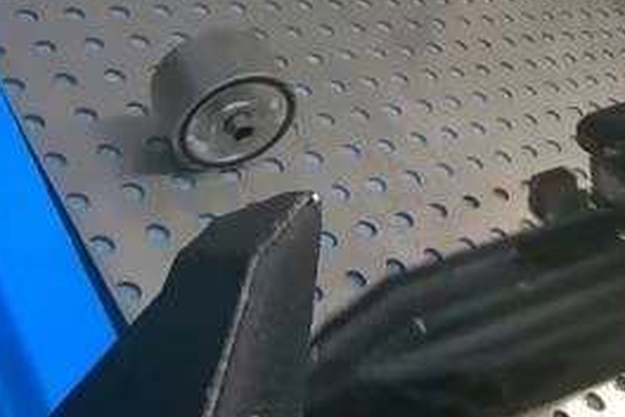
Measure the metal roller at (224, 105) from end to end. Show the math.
True span ≈ 3.7 cm
Edges: (191, 39), (251, 158)
Apparent span = √((251 − 191)² + (158 − 39)²) = 133 px
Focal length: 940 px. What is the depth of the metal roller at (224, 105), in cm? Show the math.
Distance from the camera = focal length × true span / apparent span = 940 × 3.7 / 133 = 26.2 cm
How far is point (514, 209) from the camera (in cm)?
30.7
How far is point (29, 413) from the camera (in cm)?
12.7
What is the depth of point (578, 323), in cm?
16.4
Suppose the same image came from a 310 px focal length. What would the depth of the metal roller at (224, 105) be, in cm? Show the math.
Distance from the camera = focal length × true span / apparent span = 310 × 3.7 / 133 = 8.6 cm
